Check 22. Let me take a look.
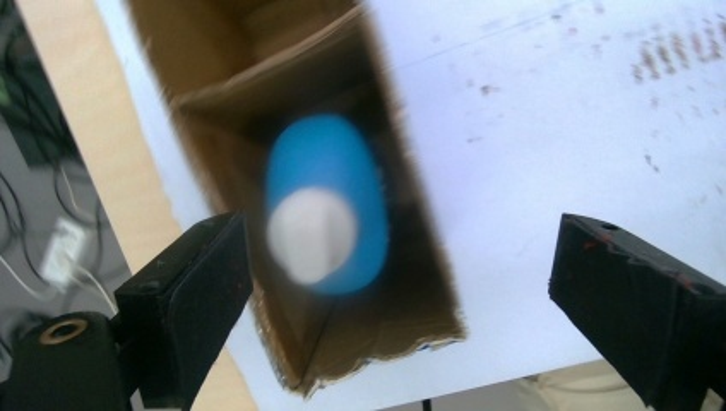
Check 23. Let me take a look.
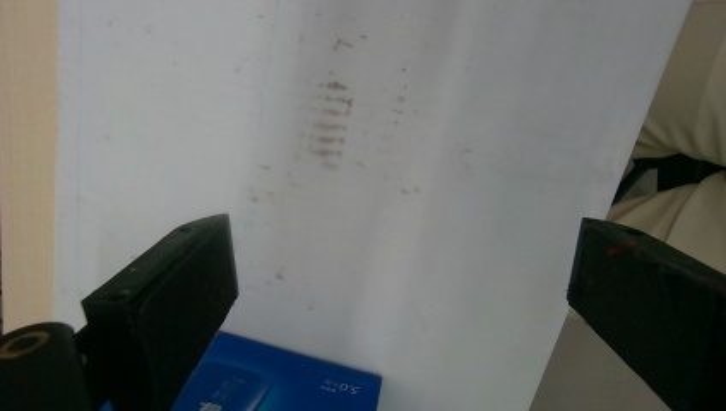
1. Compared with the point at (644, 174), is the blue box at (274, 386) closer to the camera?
yep
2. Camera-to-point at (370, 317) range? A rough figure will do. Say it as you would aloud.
three hundred forty-two millimetres
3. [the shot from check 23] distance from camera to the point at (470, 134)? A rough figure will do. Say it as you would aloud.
three hundred two millimetres
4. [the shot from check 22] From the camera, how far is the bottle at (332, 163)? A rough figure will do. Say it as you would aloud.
one hundred seventy-eight millimetres
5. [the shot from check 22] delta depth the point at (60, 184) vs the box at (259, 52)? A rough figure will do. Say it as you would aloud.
eight hundred ninety-seven millimetres
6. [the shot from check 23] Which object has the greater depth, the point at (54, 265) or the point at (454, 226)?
the point at (54, 265)
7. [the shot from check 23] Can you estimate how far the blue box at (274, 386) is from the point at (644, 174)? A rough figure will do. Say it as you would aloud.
five hundred twenty-four millimetres
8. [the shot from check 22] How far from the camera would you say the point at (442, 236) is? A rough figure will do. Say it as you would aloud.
three hundred thirty millimetres
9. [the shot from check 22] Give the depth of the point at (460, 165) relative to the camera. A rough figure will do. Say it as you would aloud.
three hundred eighteen millimetres
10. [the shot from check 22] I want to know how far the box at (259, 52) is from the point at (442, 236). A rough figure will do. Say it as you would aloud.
two hundred twenty-eight millimetres
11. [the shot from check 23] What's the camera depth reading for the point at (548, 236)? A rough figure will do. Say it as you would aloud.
three hundred ten millimetres
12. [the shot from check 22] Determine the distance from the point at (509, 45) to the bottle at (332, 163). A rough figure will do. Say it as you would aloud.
two hundred ten millimetres
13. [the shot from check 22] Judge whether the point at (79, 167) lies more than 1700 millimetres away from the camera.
nope
